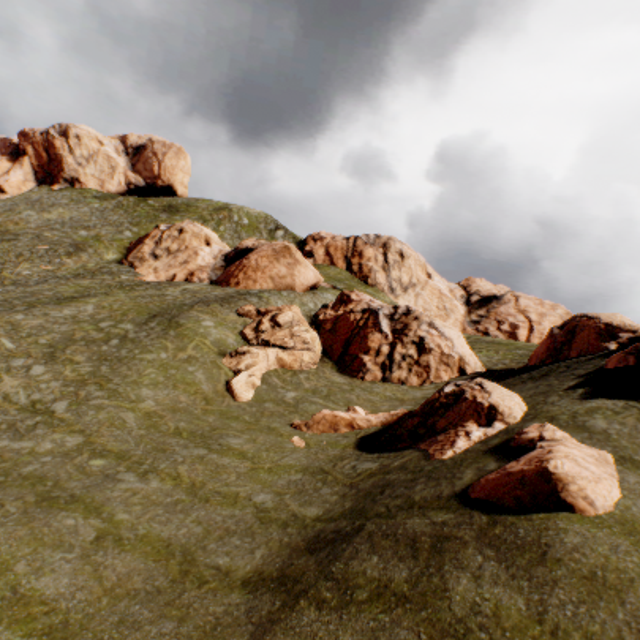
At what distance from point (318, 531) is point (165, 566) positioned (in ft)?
12.8

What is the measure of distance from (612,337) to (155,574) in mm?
25438

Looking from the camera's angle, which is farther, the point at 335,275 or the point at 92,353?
the point at 335,275

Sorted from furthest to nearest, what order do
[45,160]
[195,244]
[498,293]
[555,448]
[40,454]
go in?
[45,160] → [498,293] → [195,244] → [40,454] → [555,448]

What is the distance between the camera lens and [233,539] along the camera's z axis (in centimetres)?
1323

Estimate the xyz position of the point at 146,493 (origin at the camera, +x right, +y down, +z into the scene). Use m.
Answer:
(-5.49, 5.53, 15.69)

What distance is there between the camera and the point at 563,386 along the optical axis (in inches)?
790

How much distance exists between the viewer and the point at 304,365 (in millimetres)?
32346

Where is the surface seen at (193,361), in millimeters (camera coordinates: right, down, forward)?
(-7048, 2356, 28132)

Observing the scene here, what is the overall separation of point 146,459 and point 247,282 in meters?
26.9

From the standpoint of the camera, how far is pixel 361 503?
14.2 meters

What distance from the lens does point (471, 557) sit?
10165 mm

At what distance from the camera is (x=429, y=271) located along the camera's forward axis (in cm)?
7100

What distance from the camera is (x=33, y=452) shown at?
18.3 meters

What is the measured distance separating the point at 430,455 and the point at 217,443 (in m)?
8.81

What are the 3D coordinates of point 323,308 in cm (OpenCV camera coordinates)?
(29, -84, 4312)

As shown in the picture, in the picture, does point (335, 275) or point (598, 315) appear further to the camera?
point (335, 275)

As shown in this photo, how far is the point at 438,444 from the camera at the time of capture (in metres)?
17.3

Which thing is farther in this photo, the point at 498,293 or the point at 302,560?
the point at 498,293

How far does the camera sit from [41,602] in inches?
414

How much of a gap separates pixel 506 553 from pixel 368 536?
3.14m

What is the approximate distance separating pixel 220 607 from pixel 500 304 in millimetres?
63726

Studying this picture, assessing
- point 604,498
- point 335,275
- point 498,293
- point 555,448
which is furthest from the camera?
point 498,293
